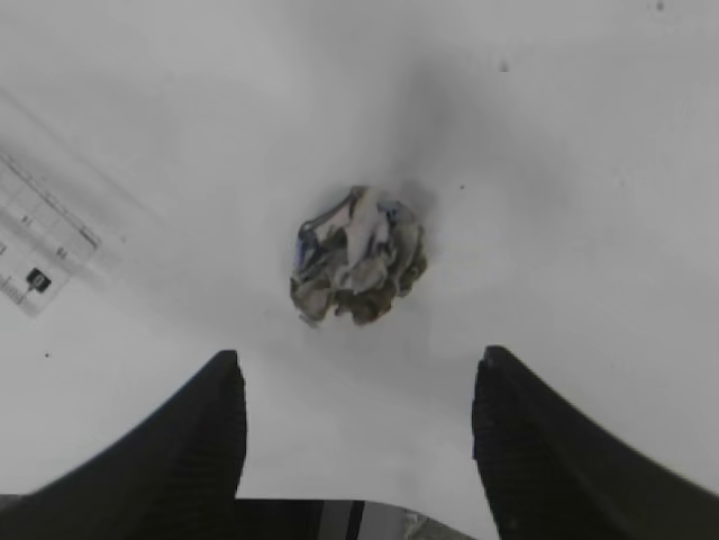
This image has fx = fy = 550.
What's the z-distance of pixel x=467, y=516 from the camera? A rough figure will do. Tell me briefly.
The distance between the lens and pixel x=467, y=516 is 18 cm.

Are the camera and pixel x=560, y=277 separated by more than 9.4 cm? Answer yes or no.
yes

What's the camera's distance to pixel x=76, y=77? A rough figure will do. Use a full sentence.
From the viewpoint of this photo, pixel x=76, y=77 is 13 cm away.

Depth estimate for pixel x=202, y=129, please. A rough figure will do. Tell me briefly.
The depth of pixel x=202, y=129 is 13 cm.

How much distance separates the camera from pixel x=478, y=102? A rough figure will do. Use a full sentence.
The distance from the camera to pixel x=478, y=102 comes out to 13 cm.

